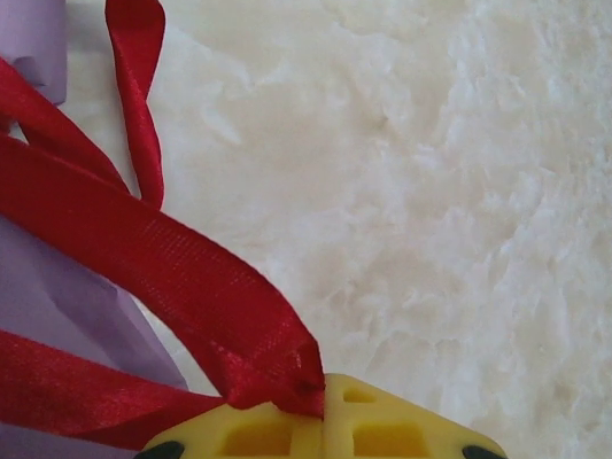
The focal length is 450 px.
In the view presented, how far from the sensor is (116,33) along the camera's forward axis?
150 mm

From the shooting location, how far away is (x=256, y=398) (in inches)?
2.86

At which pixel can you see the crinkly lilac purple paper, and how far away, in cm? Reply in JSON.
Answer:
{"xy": [30, 309], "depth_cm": 11.6}

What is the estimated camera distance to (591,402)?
0.307 m

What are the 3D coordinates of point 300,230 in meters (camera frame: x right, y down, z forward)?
(-0.002, 0.000, 0.190)

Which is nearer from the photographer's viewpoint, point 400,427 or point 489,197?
point 400,427

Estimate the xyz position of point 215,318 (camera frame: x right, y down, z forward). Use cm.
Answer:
(-1.4, 1.4, 7.1)

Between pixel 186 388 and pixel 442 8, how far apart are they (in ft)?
0.830

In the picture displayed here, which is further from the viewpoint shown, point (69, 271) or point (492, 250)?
point (492, 250)

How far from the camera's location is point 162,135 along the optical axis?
16.3 cm

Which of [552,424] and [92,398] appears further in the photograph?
[552,424]

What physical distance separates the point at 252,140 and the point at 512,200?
185mm

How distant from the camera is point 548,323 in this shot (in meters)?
0.289

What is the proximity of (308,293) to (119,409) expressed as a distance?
93 millimetres

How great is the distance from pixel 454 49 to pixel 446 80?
2.5 centimetres

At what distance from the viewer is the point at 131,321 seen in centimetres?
13.4

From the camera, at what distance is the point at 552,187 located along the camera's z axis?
1.039 feet

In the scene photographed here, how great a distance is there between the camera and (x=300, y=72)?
202 millimetres
